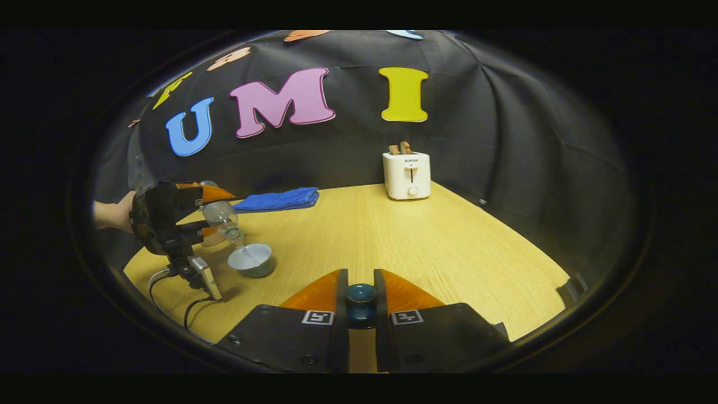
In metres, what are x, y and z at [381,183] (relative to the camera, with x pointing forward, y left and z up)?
(0.740, -0.091, 0.108)

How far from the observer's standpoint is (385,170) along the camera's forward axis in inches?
22.71

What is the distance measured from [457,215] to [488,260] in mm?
194

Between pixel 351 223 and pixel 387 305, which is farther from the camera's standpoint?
pixel 351 223

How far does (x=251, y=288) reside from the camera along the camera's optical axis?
22.3 cm

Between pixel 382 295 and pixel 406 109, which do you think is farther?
pixel 406 109

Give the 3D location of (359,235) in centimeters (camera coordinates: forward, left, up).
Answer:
(37.2, 0.1, -7.0)

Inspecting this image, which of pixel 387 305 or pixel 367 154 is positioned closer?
pixel 387 305

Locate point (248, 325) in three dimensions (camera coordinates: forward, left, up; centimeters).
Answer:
(5.0, 4.9, -5.9)

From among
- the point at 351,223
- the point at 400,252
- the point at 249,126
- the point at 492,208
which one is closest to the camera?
the point at 400,252

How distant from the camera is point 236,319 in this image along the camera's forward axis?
6.08 inches

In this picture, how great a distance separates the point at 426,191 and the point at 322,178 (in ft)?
1.28

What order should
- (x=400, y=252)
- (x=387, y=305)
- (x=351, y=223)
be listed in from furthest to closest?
(x=351, y=223) → (x=400, y=252) → (x=387, y=305)

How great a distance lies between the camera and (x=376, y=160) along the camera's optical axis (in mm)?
671

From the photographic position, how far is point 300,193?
0.63 meters

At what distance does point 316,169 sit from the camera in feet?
2.16

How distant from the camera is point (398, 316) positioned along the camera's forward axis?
6.7 centimetres

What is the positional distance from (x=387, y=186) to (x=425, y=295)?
1.612ft

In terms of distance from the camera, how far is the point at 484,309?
0.15 metres

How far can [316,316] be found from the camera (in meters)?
0.07

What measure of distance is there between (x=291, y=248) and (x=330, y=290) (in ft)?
0.90

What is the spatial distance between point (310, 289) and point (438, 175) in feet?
2.34

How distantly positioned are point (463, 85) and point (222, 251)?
0.99m
